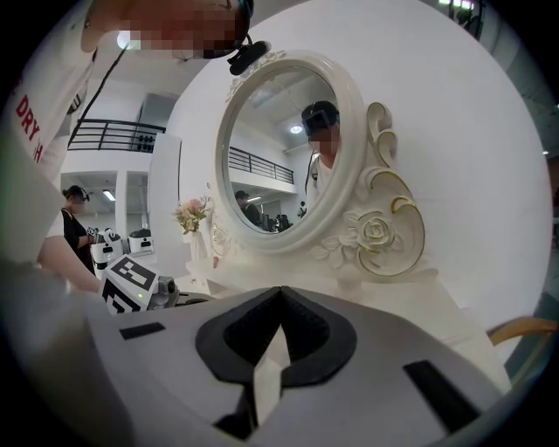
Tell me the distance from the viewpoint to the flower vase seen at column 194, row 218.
51.2 centimeters or so.
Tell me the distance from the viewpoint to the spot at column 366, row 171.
19.4 centimeters or so.
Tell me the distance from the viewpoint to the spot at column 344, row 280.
17.1 centimeters or so.
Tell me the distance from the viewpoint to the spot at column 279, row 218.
36.7 centimeters or so.
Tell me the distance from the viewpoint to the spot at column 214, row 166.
48.5 centimeters or so.
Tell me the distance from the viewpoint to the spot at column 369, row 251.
19.7 centimeters or so.
